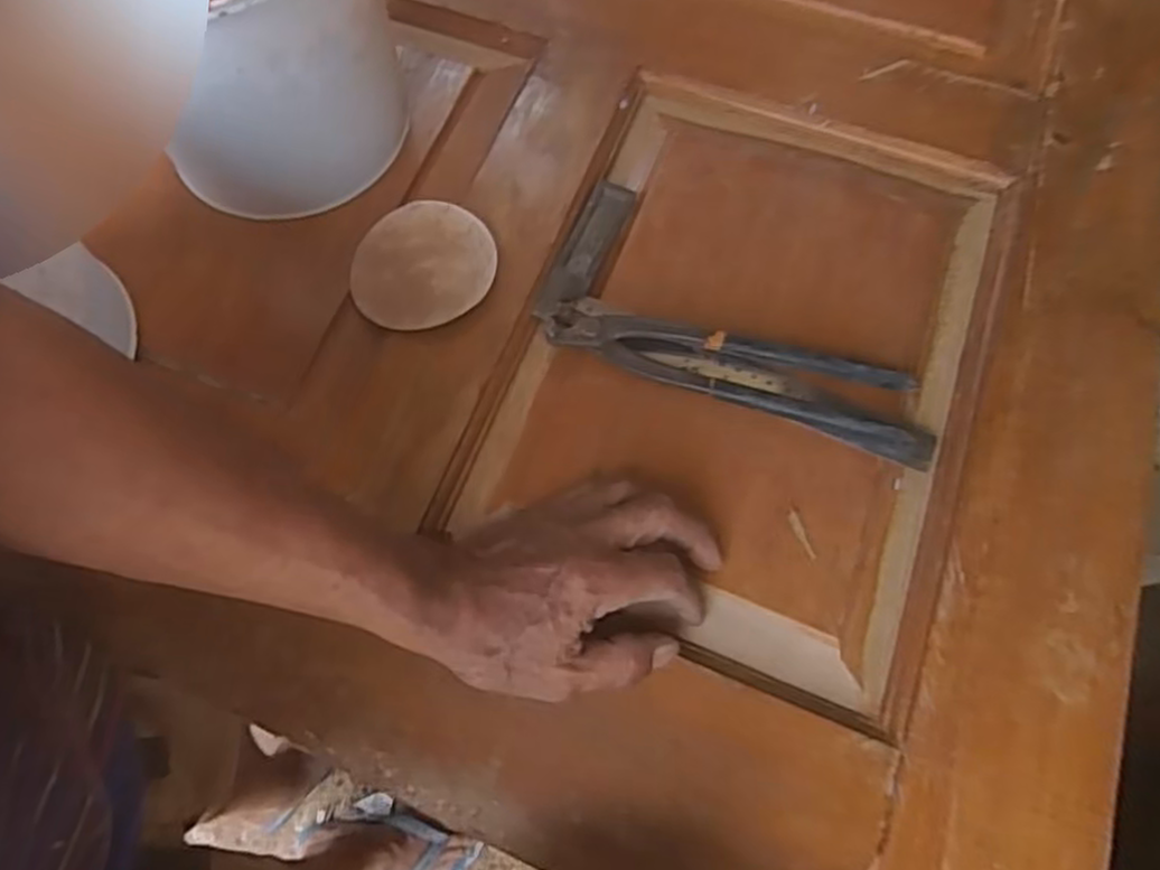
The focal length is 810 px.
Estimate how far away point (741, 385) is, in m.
0.477
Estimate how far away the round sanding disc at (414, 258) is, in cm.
52.8
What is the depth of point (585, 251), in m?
0.536
